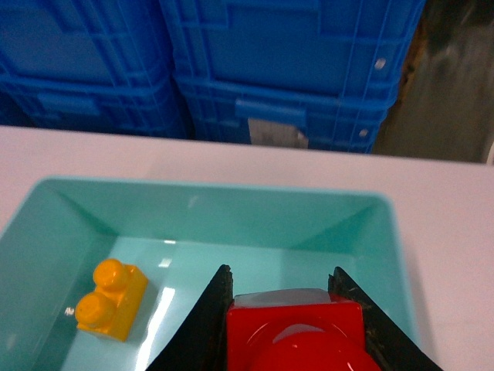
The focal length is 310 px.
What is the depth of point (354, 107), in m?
0.403
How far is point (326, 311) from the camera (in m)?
0.071
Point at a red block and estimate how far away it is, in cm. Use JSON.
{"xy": [297, 337], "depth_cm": 6.5}
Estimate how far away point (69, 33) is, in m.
0.393
